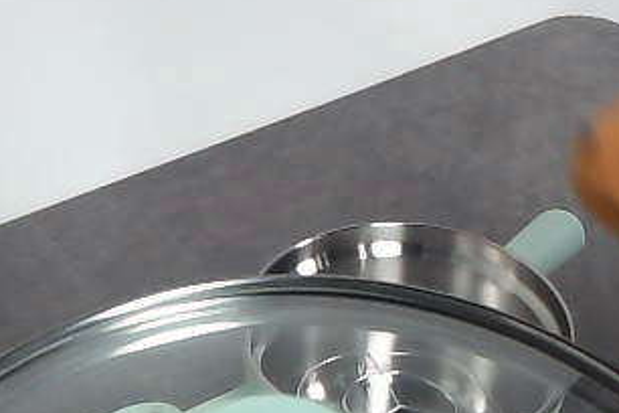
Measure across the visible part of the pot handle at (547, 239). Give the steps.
Physical size: about 2.9 cm
Edge pixels: (530, 222), (568, 259)
Size in the image = sqrt((568 - 530)^2 + (259 - 222)^2) = 53 px
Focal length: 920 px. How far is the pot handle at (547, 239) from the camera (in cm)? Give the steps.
Distance = focal length * physical size / size in the image = 920 * 2.9 / 53 = 50.3 cm
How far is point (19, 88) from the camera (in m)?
0.717
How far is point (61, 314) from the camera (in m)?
0.662
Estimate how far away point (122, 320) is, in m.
0.183
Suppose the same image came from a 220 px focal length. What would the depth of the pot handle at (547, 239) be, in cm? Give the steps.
Distance = focal length * physical size / size in the image = 220 * 2.9 / 53 = 12.0 cm
